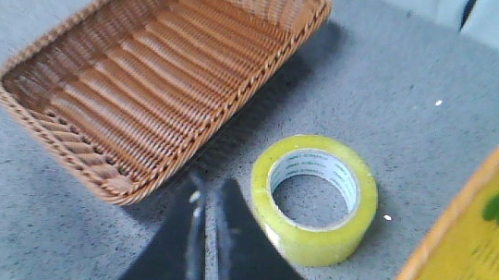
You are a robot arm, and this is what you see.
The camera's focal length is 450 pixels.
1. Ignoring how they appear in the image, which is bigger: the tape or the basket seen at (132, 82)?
the basket
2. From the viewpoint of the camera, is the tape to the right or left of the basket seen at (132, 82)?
right
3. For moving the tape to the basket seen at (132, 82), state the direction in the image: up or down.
up
